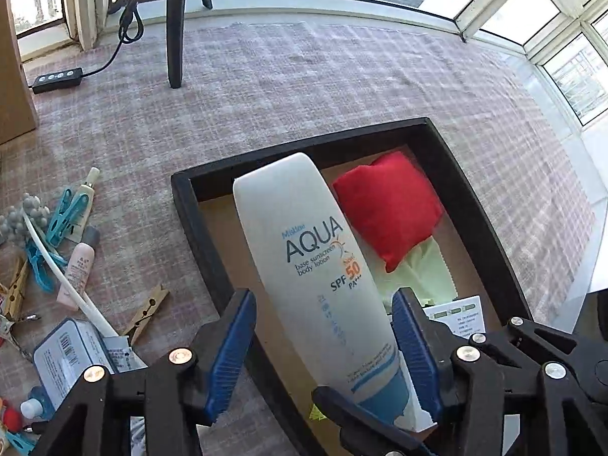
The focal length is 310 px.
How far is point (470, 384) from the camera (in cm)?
6.4
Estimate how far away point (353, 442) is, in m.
0.08
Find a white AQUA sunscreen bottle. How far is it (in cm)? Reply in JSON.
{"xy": [308, 259], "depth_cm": 12.2}
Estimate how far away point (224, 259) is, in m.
0.25
